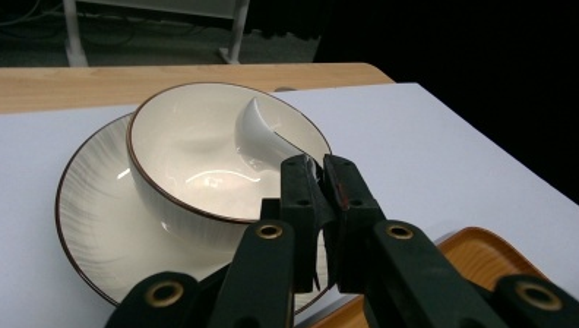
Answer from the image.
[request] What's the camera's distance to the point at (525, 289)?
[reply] 5.6 centimeters.
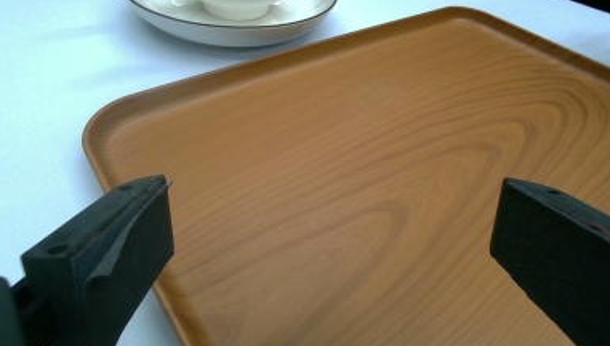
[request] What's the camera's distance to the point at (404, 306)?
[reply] 14.8 centimeters.
